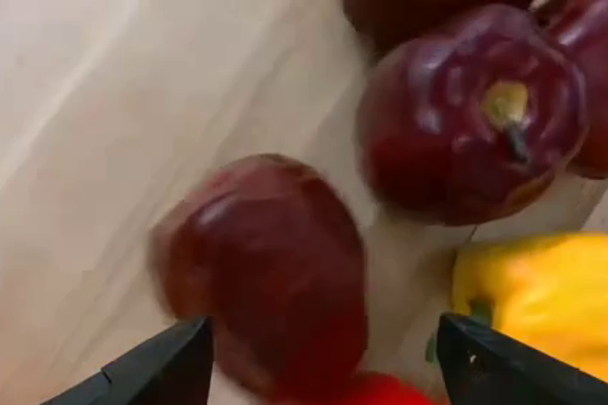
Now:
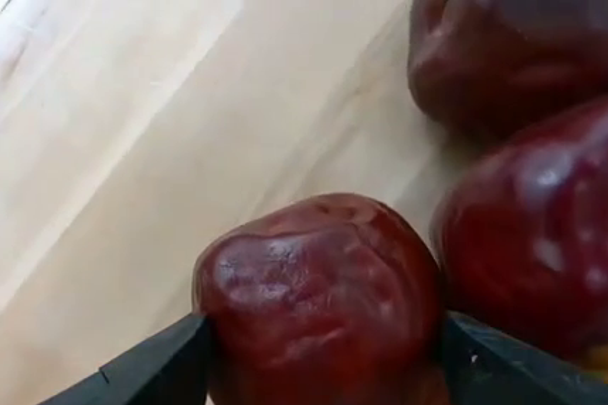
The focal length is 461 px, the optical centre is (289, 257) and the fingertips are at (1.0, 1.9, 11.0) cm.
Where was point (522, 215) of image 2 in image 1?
[412, 91]
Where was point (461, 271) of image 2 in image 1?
[371, 142]
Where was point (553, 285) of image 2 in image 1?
[431, 145]
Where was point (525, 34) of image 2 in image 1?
out of view
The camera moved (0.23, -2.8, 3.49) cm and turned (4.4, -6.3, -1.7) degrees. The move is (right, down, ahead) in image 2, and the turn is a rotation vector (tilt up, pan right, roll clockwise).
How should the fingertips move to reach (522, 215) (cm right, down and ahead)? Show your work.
In image 1: (412, 91)
Lens distortion: small
With the camera's turn undone = (412, 91) rotated by (-4.4, 6.3, 1.7) degrees = (469, 129)
Parallax in y = 129 - 215 = -86 px
Pixels from centre = 129 - 257 = -128 px
Depth = (focal length · move down - pixels from centre · move ahead) / parallax = (461 · (-2.8) - (-128) · 3.49) / (-86) = (-1290.8 - (-446.72)) / (-86) = -844.08 / (-86) = 9.8 cm
Right of the camera = (x - centre x) · depth / focal length = (522 - 289) · 9.8 / 461 = 5.0 cm
Down from the camera = (y - centre y) · depth / focal length = (215 - 257) · 9.8 / 461 = -0.9 cm
From the fingertips = (right, down, depth) - fingertips = (5.0, -0.9, 9.8) - (1.0, 1.9, 11.0) = (4.0, -2.8, -1.2) cm
Between the fingers? no
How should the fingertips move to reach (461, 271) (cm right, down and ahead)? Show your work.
In image 1: (371, 142)
Lens distortion: small
With the camera's turn undone = (371, 142) rotated by (-4.4, 6.3, 1.7) degrees = (426, 180)
Parallax in y = 180 - 271 = -91 px
Pixels from centre = 180 - 257 = -77 px
Depth = (focal length · move down - pixels from centre · move ahead) / parallax = (461 · (-2.8) - (-77) · 3.49) / (-91) = (-1290.8 - (-268.73)) / (-91) = -1022.07 / (-91) = 11.2 cm
Right of the camera = (x - centre x) · depth / focal length = (461 - 289) · 11.2 / 461 = 4.2 cm
Down from the camera = (y - centre y) · depth / focal length = (271 - 257) · 11.2 / 461 = 0.3 cm
From the fingertips = (right, down, depth) - fingertips = (4.2, 0.3, 11.2) - (1.0, 1.9, 11.0) = (3.2, -1.6, 0.2) cm
Between the fingers? maybe
